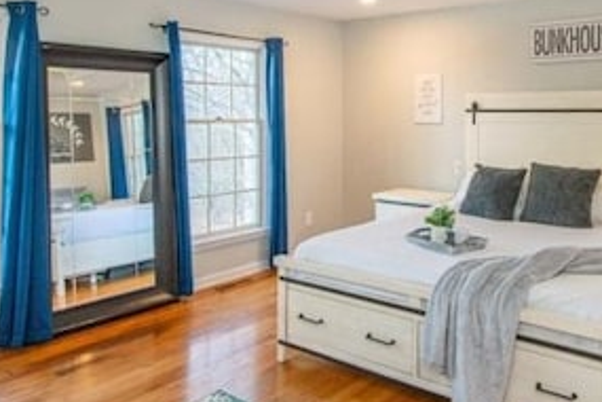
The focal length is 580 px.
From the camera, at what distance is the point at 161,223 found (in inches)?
193

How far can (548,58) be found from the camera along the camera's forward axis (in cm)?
428

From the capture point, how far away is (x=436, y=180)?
532 centimetres

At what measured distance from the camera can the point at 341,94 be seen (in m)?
6.02

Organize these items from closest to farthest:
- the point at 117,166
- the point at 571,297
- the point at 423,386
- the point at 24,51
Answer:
1. the point at 571,297
2. the point at 423,386
3. the point at 24,51
4. the point at 117,166

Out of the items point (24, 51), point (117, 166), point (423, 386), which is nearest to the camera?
point (423, 386)

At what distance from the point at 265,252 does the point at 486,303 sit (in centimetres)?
324

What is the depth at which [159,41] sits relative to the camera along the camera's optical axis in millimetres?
4661

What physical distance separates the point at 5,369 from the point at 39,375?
0.26 meters

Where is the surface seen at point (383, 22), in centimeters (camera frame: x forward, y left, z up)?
(551, -81, 176)

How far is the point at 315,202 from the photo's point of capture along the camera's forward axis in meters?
5.96

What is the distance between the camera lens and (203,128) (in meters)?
5.17

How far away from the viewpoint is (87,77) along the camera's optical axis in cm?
445

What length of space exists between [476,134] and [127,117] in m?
2.75

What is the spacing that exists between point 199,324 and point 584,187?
2.78 meters

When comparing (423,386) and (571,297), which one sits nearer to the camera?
(571,297)

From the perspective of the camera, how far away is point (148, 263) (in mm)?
4947

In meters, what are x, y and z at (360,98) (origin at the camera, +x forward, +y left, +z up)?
(5.87, -0.62, 1.05)

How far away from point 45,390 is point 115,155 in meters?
1.67

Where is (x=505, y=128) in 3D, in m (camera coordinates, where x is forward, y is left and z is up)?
(4.58, -1.71, 0.60)

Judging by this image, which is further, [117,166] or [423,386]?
[117,166]

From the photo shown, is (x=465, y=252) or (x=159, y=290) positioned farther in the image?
(x=159, y=290)

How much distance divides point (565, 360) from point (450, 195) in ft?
9.18
